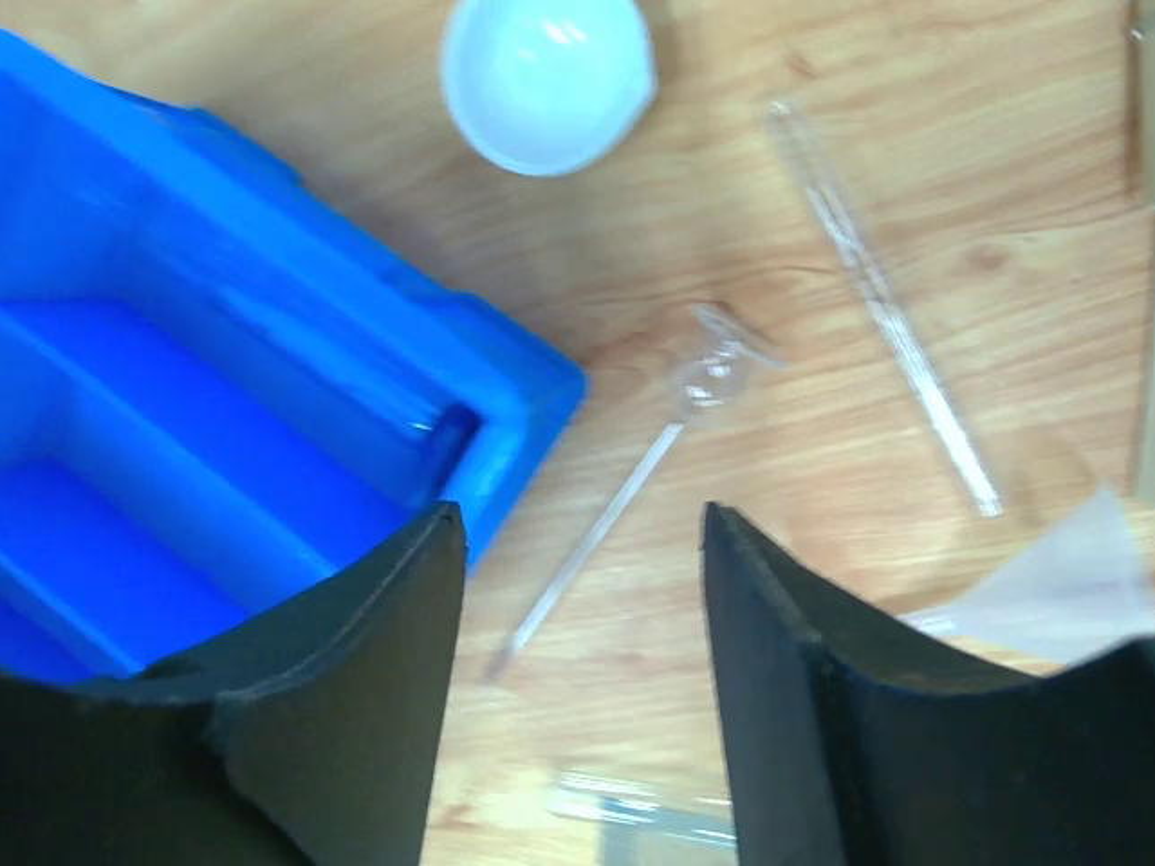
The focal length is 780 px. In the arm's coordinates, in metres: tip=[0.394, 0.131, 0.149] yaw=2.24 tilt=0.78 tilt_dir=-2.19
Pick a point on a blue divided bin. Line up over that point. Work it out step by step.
Blue divided bin: pixel (172, 392)
Going straight down, the gripper lands at: (667, 431)
Error right in the picture ≈ -0.173 m
Error up in the picture ≈ 0.015 m
Picture right, in the arm's axes = (cos(yaw), sin(yaw)) = (cos(2.24), sin(2.24)) = (-0.620, 0.784)
Picture up, in the arm's axes = (-sin(yaw), cos(yaw)) = (-0.784, -0.620)
Move = error right × picture right + error up × picture up = -0.173 × (-0.620, 0.784) + 0.015 × (-0.784, -0.620) = (0.096, -0.145) m
New position = tip + move = (0.394, 0.131) + (0.096, -0.145) = (0.490, -0.014) m
Length of the move = √(0.096² + (-0.145)²) = 0.174 m
Already lined up (within 0.02 m)? 0.174 ≥ 0.02, so no
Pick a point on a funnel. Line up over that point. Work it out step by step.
Funnel: pixel (1065, 603)
Going straight down, the gripper lands at: (667, 431)
Error right in the picture ≈ 0.129 m
Error up in the picture ≈ -0.053 m
Picture right, in the arm's axes = (cos(yaw), sin(yaw)) = (cos(2.24), sin(2.24)) = (-0.620, 0.784)
Picture up, in the arm's axes = (-sin(yaw), cos(yaw)) = (-0.784, -0.620)
Move = error right × picture right + error up × picture up = 0.129 × (-0.620, 0.784) + (-0.053) × (-0.784, -0.620) = (-0.038, 0.134) m
New position = tip + move = (0.394, 0.131) + (-0.038, 0.134) = (0.356, 0.265) m
Length of the move = √((-0.038)² + 0.134²) = 0.139 m
Already lined up (within 0.02 m)? 0.139 ≥ 0.02, so no
